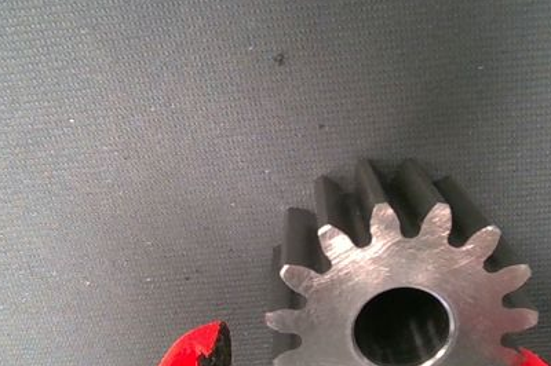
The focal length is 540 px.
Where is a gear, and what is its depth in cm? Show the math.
Position in the image: (442, 263)
Edges: (280, 275), (531, 326)
Span in the image = √((531 − 280)² + (326 − 275)²) = 256 px
Actual span ≈ 3.9 cm
Distance = focal length × actual span ÷ span in the image = 540 × 3.9 ÷ 256 = 8.2 cm
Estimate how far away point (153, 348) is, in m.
0.113
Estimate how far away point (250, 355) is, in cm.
11.4
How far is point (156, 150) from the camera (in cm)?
9.6
